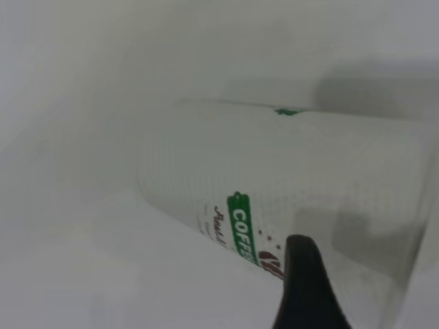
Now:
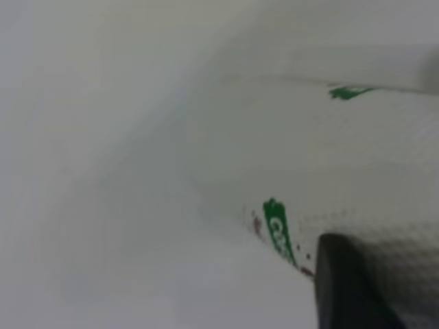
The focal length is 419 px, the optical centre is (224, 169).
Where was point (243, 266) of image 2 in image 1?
[152, 273]
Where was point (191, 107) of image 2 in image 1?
[104, 128]
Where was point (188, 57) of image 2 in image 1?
[102, 84]
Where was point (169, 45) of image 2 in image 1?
[83, 71]
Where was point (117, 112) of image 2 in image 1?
[27, 130]
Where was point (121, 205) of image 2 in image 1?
[29, 221]
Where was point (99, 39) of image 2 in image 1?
[10, 60]
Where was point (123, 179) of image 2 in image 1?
[32, 195]
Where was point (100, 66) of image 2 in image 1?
[10, 86]
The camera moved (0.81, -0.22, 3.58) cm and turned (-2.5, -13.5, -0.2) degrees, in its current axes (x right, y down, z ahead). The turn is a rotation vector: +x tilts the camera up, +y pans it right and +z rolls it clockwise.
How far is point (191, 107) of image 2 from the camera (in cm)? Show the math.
In image 1: (104, 128)
Lens distortion: small
Without the rotation = (104, 128) rotated by (2.5, 13.5, 0.2) degrees = (206, 111)
Shift in x = 206 - 191 = 15 px
Pixels from centre = 206 - 224 = -18 px
Depth = (focal length * move right - pixels from centre * move ahead) / shift = (419 * 0.81 - (-18) * 3.58) / 15 = (339.39 - (-64.44)) / 15 = 403.83 / 15 = 26.9 cm
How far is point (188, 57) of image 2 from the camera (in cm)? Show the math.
In image 1: (102, 84)
Lens distortion: small
Without the rotation = (102, 84) rotated by (2.5, 13.5, 0.2) degrees = (204, 68)
Shift in x = 204 - 188 = 16 px
Pixels from centre = 204 - 224 = -20 px
Depth = (focal length * move right - pixels from centre * move ahead) / shift = (419 * 0.81 - (-20) * 3.58) / 16 = (339.39 - (-71.6)) / 16 = 410.99 / 16 = 25.7 cm
